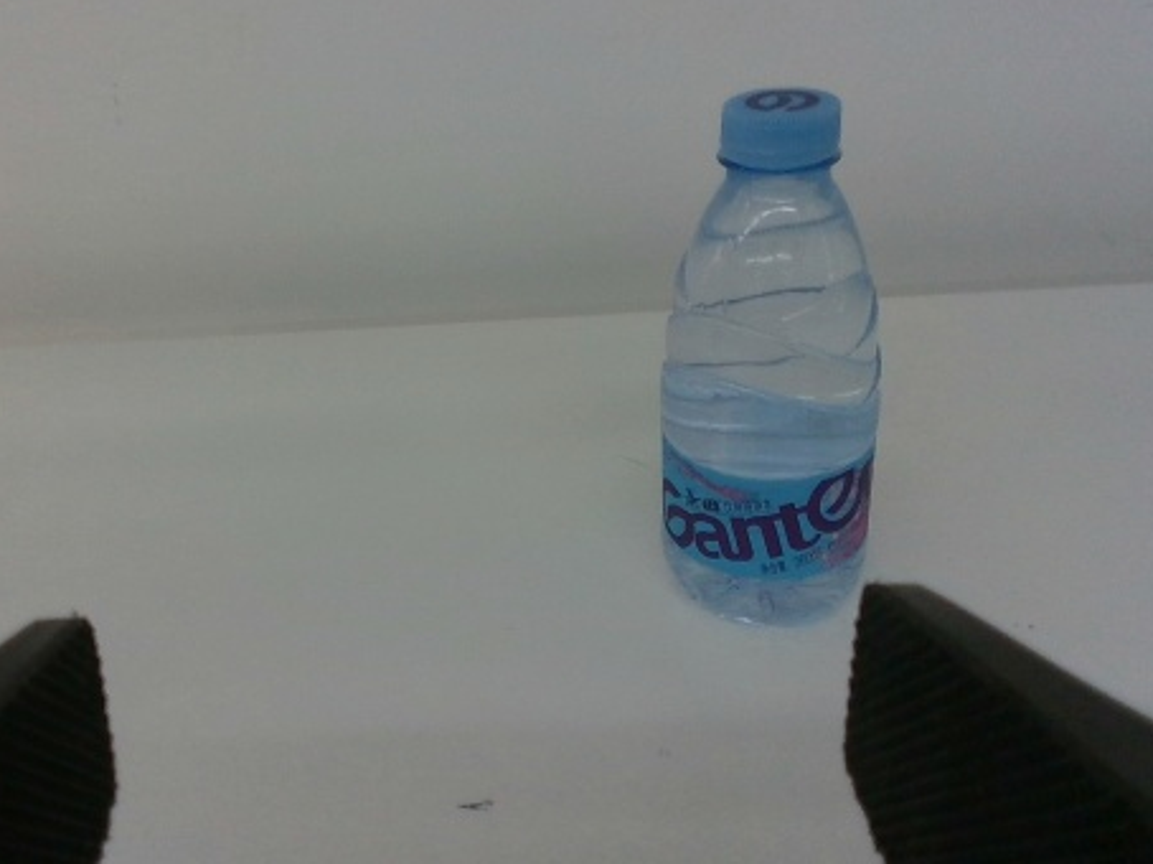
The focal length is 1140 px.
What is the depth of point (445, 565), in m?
0.427
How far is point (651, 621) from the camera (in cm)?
39.3
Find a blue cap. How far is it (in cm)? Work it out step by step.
Position in the image: (780, 123)
Edge pixels: (722, 128), (839, 128)
Apparent size = 839 - 722 = 117 px
Actual size ≈ 3.0 cm
Distance = focal length * actual size / apparent size = 1140 * 3.0 / 117 = 29.2 cm
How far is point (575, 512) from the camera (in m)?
0.451
